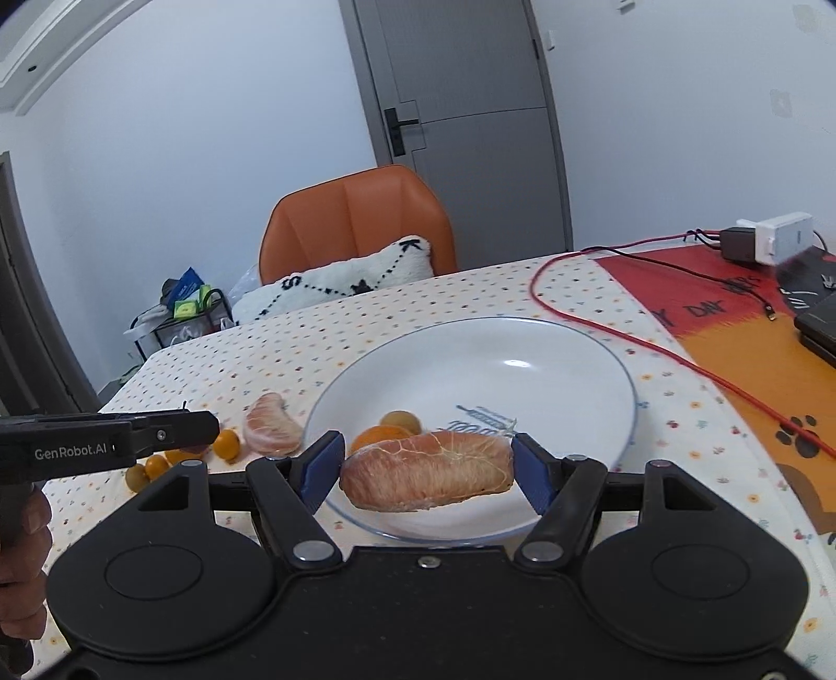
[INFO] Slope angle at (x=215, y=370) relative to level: 0°
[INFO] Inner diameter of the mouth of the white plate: 19 cm
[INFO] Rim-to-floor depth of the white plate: 3 cm
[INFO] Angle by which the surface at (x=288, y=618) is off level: 22°
